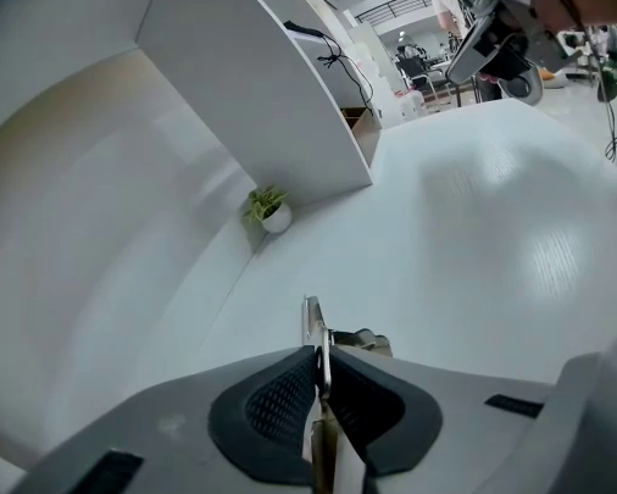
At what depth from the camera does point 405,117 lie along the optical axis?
69.14 inches

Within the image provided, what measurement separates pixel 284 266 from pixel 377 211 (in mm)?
150

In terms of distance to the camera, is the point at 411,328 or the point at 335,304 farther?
the point at 335,304

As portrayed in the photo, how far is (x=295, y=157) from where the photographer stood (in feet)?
0.974

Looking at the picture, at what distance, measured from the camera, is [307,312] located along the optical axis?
0.183 metres

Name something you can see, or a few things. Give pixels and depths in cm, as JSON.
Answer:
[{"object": "metal clip", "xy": [313, 321], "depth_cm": 16.9}]

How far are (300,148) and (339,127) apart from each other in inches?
2.87

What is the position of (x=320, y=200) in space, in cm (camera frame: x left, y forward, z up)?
(-2.2, 34.4, 8.8)

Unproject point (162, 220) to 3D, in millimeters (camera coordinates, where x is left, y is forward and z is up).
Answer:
(293, 318, 57)

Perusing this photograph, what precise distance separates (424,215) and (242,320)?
26.5 cm

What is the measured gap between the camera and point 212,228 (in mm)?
402

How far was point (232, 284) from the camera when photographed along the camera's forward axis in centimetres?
31.3

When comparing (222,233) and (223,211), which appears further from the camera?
(223,211)

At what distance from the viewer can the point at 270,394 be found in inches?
2.47

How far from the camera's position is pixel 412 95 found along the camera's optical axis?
1.647m

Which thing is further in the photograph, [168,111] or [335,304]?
[168,111]

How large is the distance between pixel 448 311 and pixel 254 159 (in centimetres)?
36.5

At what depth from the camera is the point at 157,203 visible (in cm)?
31.2
